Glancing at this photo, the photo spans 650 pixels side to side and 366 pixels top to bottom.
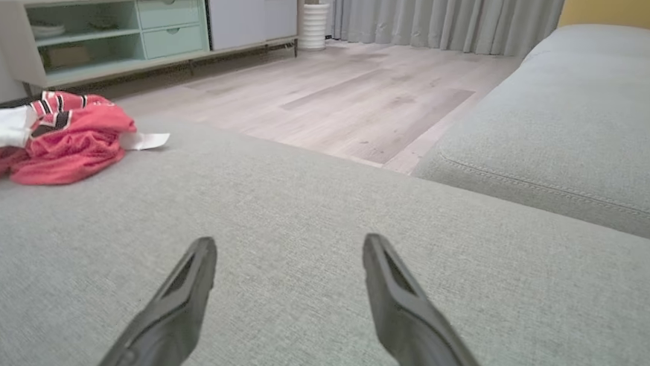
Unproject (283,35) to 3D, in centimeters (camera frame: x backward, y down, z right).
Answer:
(-286.7, -111.0, -32.2)

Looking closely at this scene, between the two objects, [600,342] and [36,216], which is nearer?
[600,342]

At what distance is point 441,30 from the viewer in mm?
3457

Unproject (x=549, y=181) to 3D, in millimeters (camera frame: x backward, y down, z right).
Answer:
(-480, -1, 273)

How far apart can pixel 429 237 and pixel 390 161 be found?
3.542 feet

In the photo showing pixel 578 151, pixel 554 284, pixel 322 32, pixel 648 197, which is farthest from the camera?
pixel 322 32

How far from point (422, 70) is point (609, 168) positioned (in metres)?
2.354

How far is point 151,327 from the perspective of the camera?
0.069 metres

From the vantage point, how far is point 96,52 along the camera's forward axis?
1.951 metres

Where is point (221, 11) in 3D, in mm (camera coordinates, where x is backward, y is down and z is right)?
(-2293, -1050, -638)

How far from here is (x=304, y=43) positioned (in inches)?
128.32

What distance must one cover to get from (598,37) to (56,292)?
197.4 centimetres

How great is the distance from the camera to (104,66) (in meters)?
1.871

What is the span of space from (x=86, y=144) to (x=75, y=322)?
8.86 inches

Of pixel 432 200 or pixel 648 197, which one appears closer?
pixel 432 200

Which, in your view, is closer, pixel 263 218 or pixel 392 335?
pixel 392 335

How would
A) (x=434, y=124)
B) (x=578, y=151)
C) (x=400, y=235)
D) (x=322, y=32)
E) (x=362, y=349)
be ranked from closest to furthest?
(x=362, y=349) → (x=400, y=235) → (x=578, y=151) → (x=434, y=124) → (x=322, y=32)

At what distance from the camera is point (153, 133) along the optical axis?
18.87 inches

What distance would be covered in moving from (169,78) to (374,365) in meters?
2.552

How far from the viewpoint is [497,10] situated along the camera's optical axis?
10.488 feet

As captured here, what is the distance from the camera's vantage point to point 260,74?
2498mm

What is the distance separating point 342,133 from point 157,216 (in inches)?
52.43

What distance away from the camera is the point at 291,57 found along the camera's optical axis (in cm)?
303.1
